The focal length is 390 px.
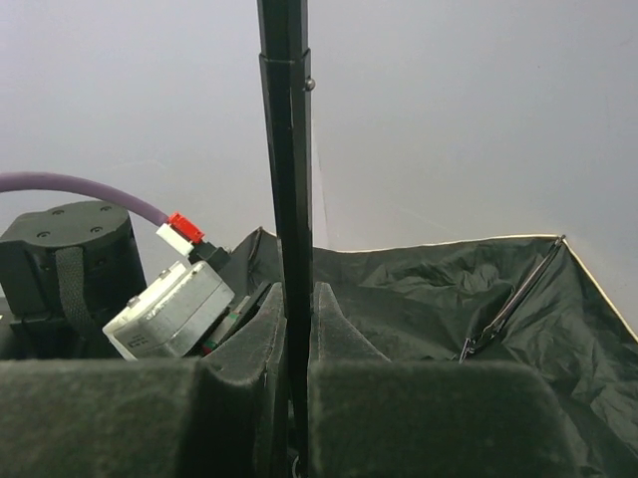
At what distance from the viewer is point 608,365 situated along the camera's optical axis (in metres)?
0.407

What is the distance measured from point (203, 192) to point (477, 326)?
499mm

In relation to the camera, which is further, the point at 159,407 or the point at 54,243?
the point at 54,243

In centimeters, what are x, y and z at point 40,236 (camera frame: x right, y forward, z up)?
(-15.2, 20.9, 0.2)

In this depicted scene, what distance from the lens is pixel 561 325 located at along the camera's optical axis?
442 millimetres

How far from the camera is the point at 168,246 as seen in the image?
702 mm

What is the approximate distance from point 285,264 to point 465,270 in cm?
47.1

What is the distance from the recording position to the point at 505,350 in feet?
1.466

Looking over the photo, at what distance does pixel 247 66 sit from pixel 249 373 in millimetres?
680

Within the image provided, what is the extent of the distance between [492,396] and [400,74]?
0.575 m

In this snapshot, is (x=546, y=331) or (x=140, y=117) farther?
(x=140, y=117)

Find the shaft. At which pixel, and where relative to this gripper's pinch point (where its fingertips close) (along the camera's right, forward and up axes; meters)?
(287, 149), offset (0.000, -0.076, 0.037)

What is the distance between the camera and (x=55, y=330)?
230mm

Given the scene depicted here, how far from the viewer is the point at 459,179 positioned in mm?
532

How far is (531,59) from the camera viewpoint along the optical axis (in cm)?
39.7

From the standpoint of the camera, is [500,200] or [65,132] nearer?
[500,200]

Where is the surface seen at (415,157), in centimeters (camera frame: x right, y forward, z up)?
(13.9, 58.3, 12.4)

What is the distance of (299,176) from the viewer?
77 mm
